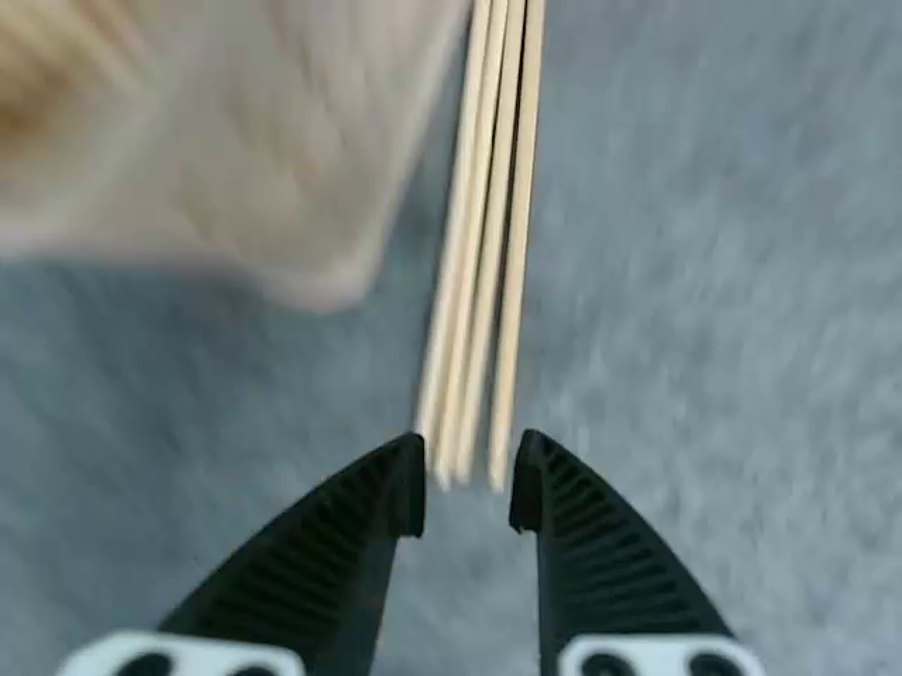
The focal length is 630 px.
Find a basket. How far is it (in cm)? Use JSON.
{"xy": [213, 141], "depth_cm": 21.7}
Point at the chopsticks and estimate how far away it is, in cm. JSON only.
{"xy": [479, 254], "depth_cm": 21.8}
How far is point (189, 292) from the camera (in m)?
0.215
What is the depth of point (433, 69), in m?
0.220
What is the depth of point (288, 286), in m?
0.215
